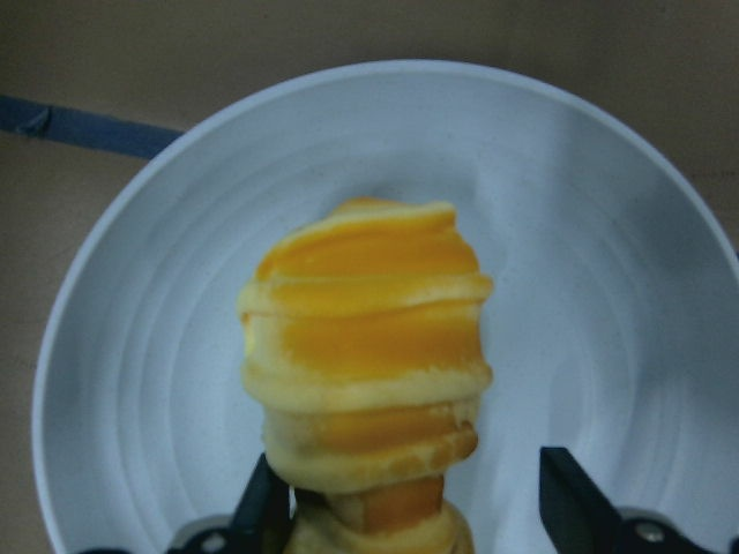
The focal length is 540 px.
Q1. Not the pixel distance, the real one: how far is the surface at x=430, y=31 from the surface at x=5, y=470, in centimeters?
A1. 18.8

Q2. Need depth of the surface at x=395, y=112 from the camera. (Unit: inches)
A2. 5.6

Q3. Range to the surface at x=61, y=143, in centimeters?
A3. 15.7

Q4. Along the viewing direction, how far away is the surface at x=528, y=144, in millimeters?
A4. 148

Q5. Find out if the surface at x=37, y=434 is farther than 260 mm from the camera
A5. No

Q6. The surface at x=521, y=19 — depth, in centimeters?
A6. 16.0

